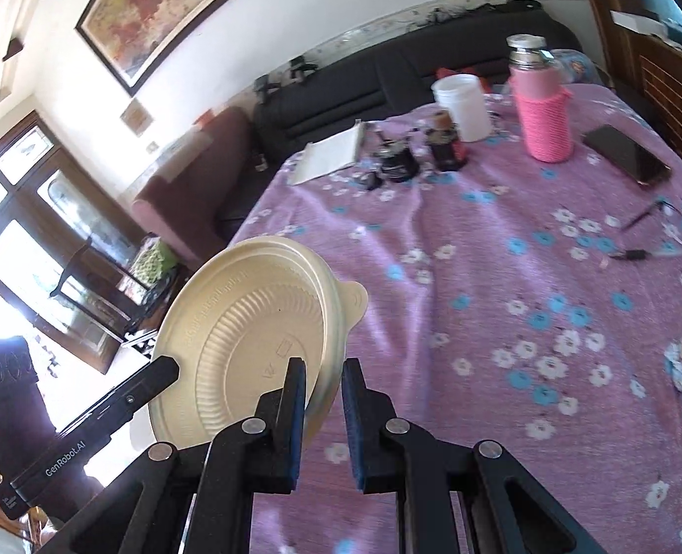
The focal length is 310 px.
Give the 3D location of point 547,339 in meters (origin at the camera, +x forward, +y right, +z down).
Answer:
(0.226, 0.188, 0.054)

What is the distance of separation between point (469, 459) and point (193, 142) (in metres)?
1.778

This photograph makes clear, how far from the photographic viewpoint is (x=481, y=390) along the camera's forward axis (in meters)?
0.232

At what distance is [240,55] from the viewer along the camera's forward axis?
1.434 m

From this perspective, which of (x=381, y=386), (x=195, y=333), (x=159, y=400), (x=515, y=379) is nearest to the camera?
(x=159, y=400)

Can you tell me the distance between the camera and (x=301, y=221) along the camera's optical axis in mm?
555

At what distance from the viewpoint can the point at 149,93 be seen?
167.4cm

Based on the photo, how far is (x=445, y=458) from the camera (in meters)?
0.069

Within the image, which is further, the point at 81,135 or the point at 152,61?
the point at 81,135

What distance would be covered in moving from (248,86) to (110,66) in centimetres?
128.0

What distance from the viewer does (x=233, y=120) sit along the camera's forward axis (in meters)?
1.655

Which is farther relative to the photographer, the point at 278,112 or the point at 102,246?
the point at 102,246

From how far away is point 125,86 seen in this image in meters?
1.581

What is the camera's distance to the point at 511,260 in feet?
0.965

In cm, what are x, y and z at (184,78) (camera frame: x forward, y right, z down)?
(157.9, -105.0, -140.0)

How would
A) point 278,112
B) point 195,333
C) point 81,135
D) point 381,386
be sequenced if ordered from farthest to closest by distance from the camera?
point 81,135
point 278,112
point 381,386
point 195,333

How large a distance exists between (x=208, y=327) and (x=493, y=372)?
23.7 centimetres

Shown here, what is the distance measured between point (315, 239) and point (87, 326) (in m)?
3.086

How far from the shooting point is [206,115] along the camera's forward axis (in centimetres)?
154.8

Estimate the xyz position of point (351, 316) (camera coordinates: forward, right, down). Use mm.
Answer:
(142, 5, 19)

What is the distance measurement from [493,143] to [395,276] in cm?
30.9

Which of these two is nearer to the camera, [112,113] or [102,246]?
[112,113]

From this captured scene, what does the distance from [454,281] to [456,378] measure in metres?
0.109
